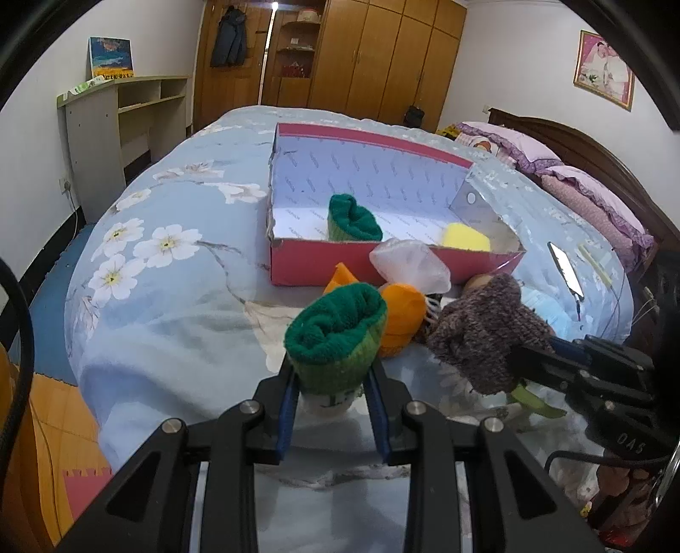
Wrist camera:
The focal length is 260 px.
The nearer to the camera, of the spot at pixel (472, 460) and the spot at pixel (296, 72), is the spot at pixel (472, 460).
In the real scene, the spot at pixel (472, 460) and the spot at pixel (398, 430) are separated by 2.9 cm, point to point.
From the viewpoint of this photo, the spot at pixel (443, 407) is 15.8 cm away.
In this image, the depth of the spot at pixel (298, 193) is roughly 31.5 cm.
